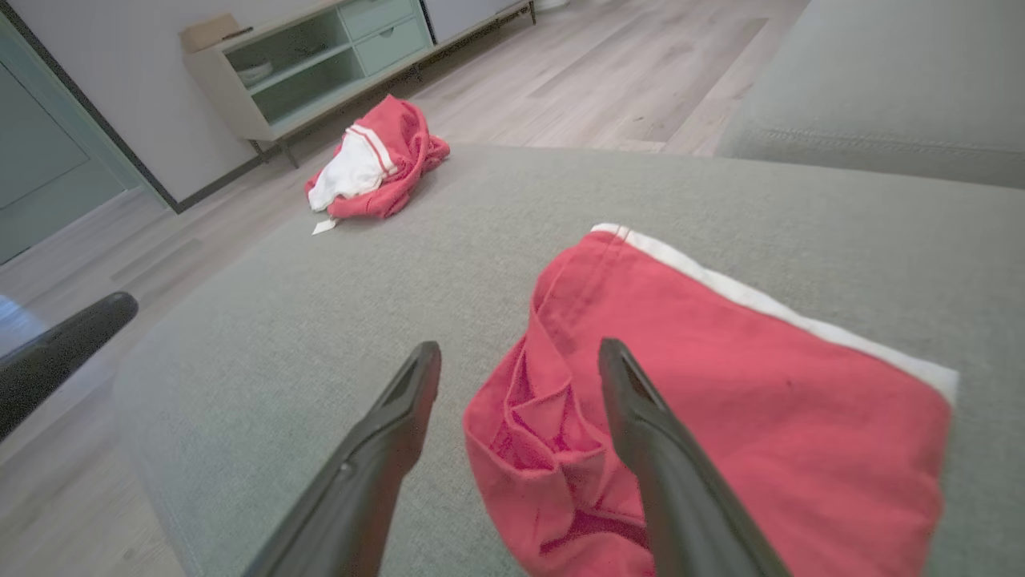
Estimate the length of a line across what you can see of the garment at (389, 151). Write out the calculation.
Physical span: about 15.3 cm
Endpoints: (332, 218), (421, 114)
Span in pixels = sqrt((421 - 332)^2 + (218 - 114)^2) = 137 px
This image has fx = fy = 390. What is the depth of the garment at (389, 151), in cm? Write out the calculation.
Depth = focal length * physical span / span in pixels = 390 * 15.3 / 137 = 43.6 cm
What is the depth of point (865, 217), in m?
0.243
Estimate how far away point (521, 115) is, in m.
1.537
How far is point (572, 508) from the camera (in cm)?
12.1
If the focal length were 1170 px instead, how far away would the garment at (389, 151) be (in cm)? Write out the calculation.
Depth = focal length * physical span / span in pixels = 1170 * 15.3 / 137 = 130.7 cm
